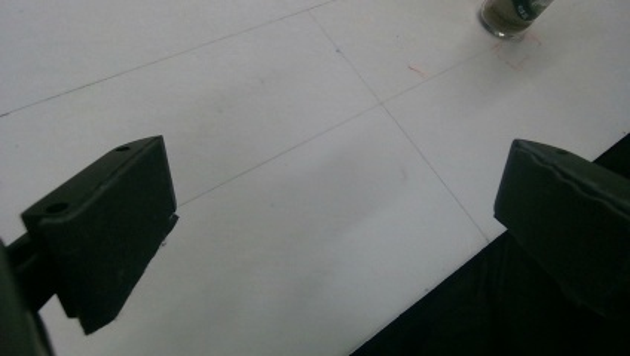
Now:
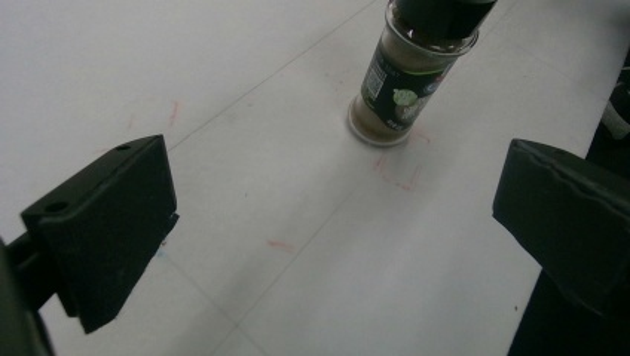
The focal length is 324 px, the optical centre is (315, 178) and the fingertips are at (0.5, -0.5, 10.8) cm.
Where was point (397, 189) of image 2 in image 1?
[506, 66]
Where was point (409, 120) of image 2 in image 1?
[536, 10]
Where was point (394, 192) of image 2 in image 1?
[504, 66]
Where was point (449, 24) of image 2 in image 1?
out of view
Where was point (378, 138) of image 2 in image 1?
[501, 26]
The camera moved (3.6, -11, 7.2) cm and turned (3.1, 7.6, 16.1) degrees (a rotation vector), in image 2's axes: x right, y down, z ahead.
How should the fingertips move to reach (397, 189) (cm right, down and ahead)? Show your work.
Match in image 1: (506, 66)
Lens distortion: small
With the camera's turn undone = (506, 66) rotated by (-3.1, -7.6, -16.1) degrees = (417, 52)
Shift in y = 52 - 189 = -137 px
Pixels from centre = 52 - 178 = -126 px
Depth = (focal length · move down - pixels from centre · move ahead) / shift = (324 · (-11) - (-126) · 7.2) / (-137) = (-3564 - (-907.2)) / (-137) = -2656.8 / (-137) = 19.4 cm
Right of the camera = (x - centre x) · depth / focal length = (397 - 315) · 19.4 / 324 = 4.9 cm
Down from the camera = (y - centre y) · depth / focal length = (189 - 178) · 19.4 / 324 = 0.7 cm
Offset = (right, down, depth) - fingertips = (4.9, 0.7, 19.4) - (0.5, -0.5, 10.8) = (4.4, 1.2, 8.6) cm
Would the fingertips close on that exact spot? no
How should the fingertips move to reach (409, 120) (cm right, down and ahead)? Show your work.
Match in image 1: (536, 10)
Lens distortion: small
With the camera's turn undone = (536, 10) rotated by (-3.1, -7.6, -16.1) degrees = (427, -2)
Shift in y = -2 - 120 = -122 px
Pixels from centre = -2 - 178 = -180 px
Depth = (focal length · move down - pixels from centre · move ahead) / shift = (324 · (-11) - (-180) · 7.2) / (-122) = (-3564 - (-1296)) / (-122) = -2268 / (-122) = 18.6 cm
Right of the camera = (x - centre x) · depth / focal length = (409 - 315) · 18.6 / 324 = 5.4 cm
Down from the camera = (y - centre y) · depth / focal length = (120 - 178) · 18.6 / 324 = -3.3 cm
Offset = (right, down, depth) - fingertips = (5.4, -3.3, 18.6) - (0.5, -0.5, 10.8) = (4.9, -2.8, 7.8) cm
Would the fingertips close on that exact spot? no
